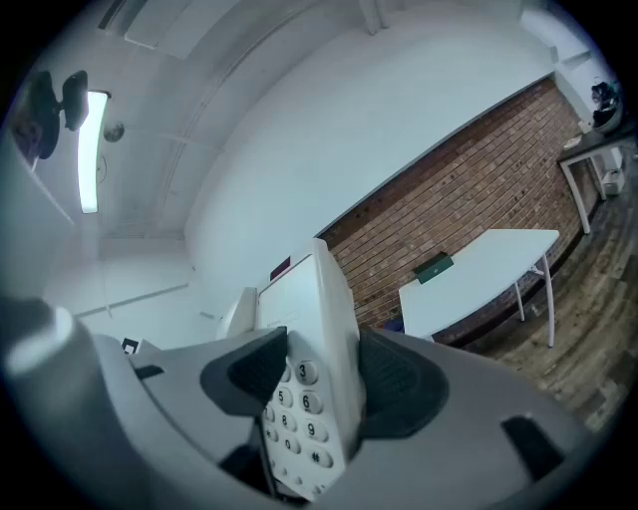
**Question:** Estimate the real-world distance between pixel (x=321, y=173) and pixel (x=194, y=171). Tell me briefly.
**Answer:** The distance separating pixel (x=321, y=173) and pixel (x=194, y=171) is roughly 184.7 cm.

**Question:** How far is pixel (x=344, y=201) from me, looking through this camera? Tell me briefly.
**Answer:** Relative to the camera, pixel (x=344, y=201) sits at a depth of 100.0 cm.

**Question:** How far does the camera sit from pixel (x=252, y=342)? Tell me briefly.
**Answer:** The range from the camera to pixel (x=252, y=342) is 6.8 cm.

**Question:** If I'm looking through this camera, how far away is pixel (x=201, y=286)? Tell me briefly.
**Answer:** The distance from the camera to pixel (x=201, y=286) is 206.3 cm.

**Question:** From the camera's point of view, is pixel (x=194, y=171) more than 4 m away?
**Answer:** No.

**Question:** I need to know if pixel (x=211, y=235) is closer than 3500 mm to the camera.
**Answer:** Yes.

